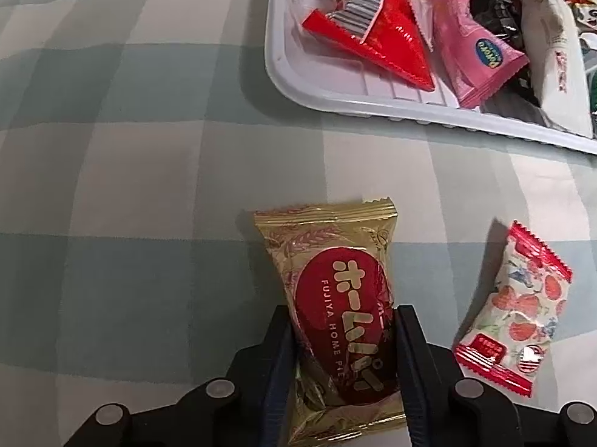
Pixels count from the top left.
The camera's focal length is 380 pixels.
Input: If the red label @ column 343, row 298 were nudged slightly to the left from the camera's view, would the red label @ column 343, row 298 and the red-and-white packet @ column 505, row 344 end up closer together or further apart?
Output: further apart
Input: Tap the red-and-white packet @ column 505, row 344 on its right side, camera view. Does the red-and-white packet @ column 505, row 344 end up closer or farther, relative to the red label @ column 343, row 298?
Output: closer
